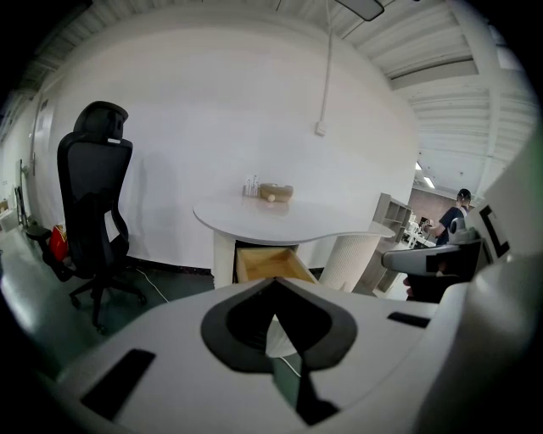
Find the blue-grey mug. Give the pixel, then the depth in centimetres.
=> I don't see any blue-grey mug in this image.
Checking: how far is the spot at (203, 176) from my camera right now? I need it in centimetres. Use a full sentence.
=> The distance between the lens and the spot at (203, 176) is 74.2 cm.
How far is it from the spot at (326, 253) over to the spot at (327, 190)? I need it in centimetres. Use a full sentence.
=> The distance of the spot at (326, 253) from the spot at (327, 190) is about 63.5 cm.
Please verify whether the lens is less than 79 cm from the open drawer.
=> yes
